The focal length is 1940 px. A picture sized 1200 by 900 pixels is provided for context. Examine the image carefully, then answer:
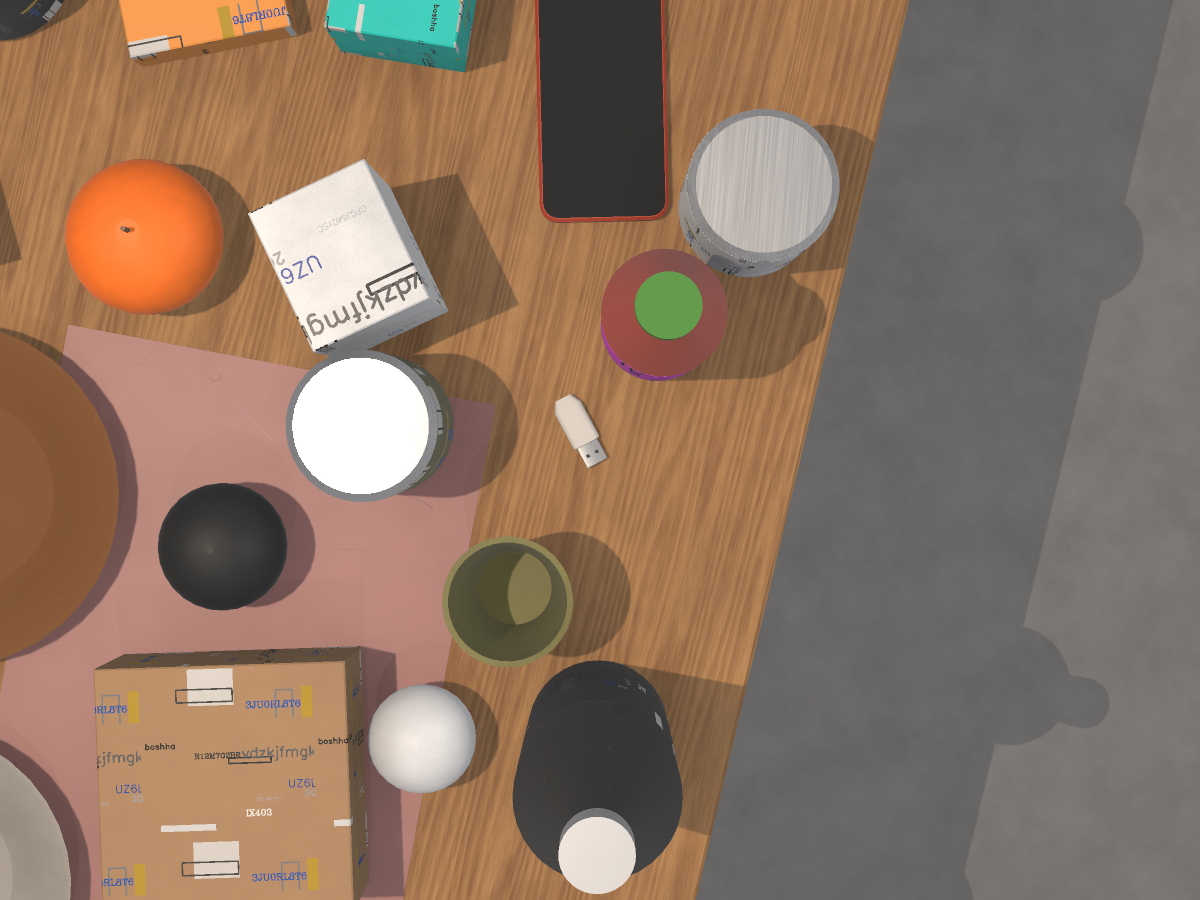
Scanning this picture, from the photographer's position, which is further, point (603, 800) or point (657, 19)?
point (657, 19)

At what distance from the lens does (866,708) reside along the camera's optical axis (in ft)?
6.403

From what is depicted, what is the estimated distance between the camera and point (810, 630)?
195.0cm

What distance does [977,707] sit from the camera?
1.952 m

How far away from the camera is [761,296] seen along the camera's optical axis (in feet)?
3.434

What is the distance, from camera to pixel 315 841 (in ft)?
3.232

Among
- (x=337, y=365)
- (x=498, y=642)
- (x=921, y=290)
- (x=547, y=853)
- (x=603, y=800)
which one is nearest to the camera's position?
(x=603, y=800)

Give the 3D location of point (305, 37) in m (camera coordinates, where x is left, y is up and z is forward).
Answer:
(0.159, 0.222, 1.044)

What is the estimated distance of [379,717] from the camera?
1008 mm

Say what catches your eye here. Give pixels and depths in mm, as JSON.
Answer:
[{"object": "ball", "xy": [421, 738], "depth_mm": 994}, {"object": "USB stick", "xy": [579, 429], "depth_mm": 1041}]

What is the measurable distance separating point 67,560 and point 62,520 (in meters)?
0.022

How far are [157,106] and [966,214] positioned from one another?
1.085 metres

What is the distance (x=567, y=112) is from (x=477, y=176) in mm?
59

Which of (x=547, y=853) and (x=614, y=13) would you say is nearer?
(x=547, y=853)

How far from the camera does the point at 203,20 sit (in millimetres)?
1016

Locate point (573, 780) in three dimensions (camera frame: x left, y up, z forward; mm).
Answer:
(11, -140, 820)

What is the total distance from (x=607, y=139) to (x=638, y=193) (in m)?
0.033

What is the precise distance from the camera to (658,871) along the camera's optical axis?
105.2cm
